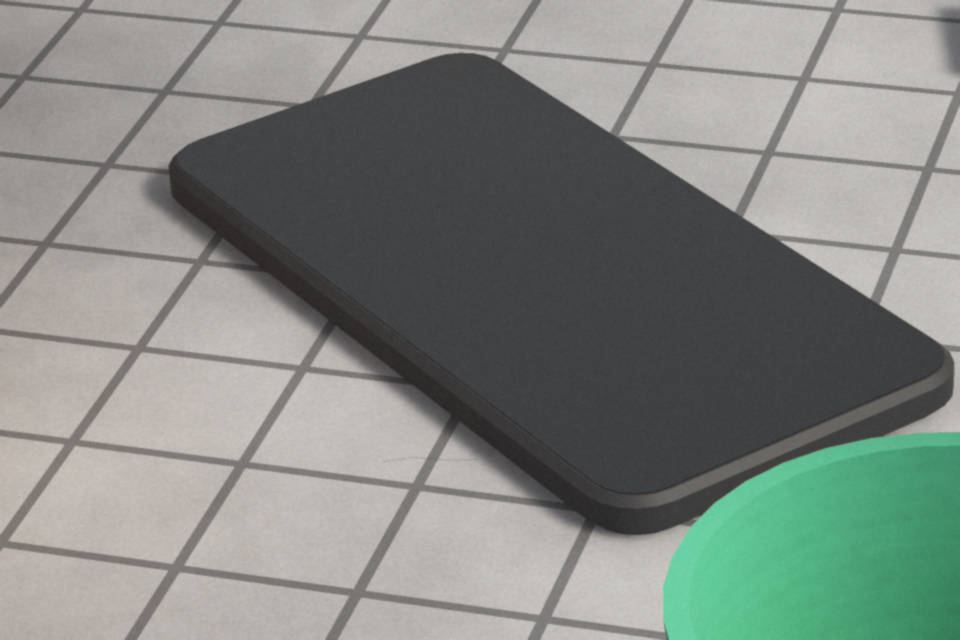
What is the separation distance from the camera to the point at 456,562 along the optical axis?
61.8 cm

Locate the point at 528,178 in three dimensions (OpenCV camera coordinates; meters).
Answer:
(0.009, -0.027, 0.712)

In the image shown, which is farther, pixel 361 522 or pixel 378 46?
pixel 378 46

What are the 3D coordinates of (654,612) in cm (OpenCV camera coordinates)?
(2.9, 4.8, 60.3)

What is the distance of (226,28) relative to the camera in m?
0.793

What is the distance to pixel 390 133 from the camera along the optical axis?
2.398 feet

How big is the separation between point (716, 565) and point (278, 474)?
0.225m

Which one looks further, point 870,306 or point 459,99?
point 459,99

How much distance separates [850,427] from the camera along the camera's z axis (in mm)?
636

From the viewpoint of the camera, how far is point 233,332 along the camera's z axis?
0.685 meters

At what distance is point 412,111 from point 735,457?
14.2cm

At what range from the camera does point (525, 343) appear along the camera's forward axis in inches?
26.00

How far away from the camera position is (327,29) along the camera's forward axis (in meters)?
0.790

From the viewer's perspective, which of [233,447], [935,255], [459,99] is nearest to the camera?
[233,447]

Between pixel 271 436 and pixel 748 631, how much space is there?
228 millimetres

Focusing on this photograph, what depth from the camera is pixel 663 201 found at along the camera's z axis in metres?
0.702

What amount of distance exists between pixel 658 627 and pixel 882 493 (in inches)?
6.37

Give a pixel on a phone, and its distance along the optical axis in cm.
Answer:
[559, 289], 67.6 cm
